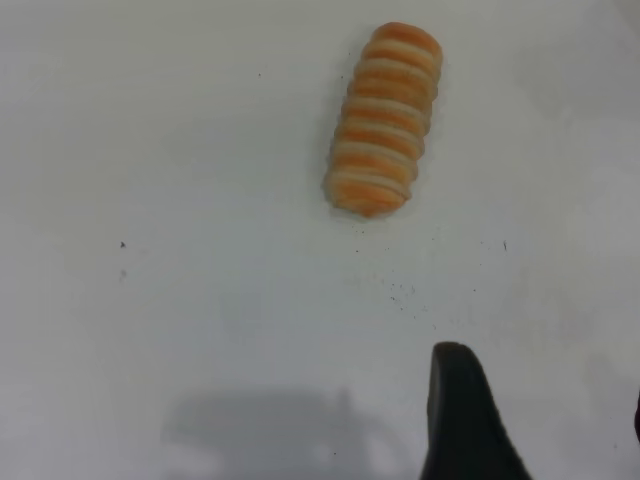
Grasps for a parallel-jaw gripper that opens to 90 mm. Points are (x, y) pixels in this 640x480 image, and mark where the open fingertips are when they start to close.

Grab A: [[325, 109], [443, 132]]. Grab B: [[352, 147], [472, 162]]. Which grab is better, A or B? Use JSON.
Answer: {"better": "A", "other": "finger_hits_object"}

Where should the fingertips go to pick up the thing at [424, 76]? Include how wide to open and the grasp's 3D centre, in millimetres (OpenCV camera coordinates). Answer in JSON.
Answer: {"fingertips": [[326, 109], [440, 142]], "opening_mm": 88, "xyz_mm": [42, -90, 454]}

